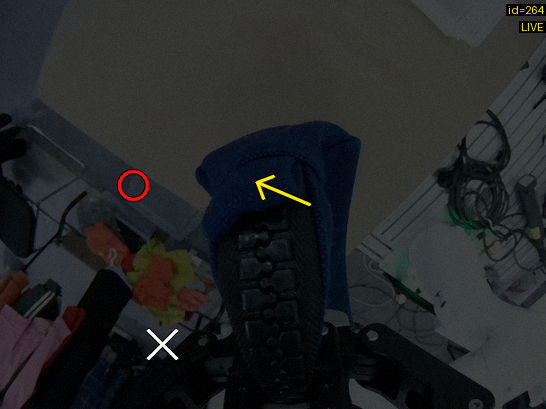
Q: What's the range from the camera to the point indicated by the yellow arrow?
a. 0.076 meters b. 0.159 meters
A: a
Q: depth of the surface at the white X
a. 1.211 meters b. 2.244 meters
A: b
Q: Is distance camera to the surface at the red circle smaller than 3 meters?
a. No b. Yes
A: b
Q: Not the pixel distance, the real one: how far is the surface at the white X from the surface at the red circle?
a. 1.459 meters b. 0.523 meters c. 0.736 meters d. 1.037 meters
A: a
